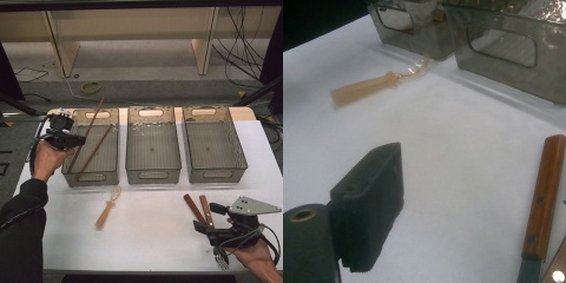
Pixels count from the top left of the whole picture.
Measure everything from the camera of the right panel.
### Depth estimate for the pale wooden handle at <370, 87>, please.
328 mm

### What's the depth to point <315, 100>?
349 mm

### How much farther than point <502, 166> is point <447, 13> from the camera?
71 mm

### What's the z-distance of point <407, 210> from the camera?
195 mm

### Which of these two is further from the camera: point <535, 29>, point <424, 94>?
point <424, 94>

